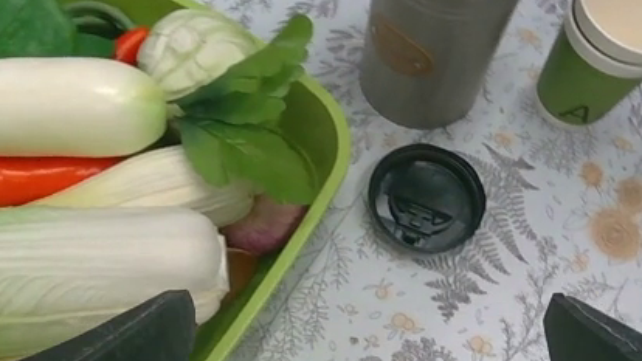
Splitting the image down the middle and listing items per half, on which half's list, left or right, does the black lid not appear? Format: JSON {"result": "left"}
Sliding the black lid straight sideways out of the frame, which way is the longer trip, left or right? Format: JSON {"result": "left"}
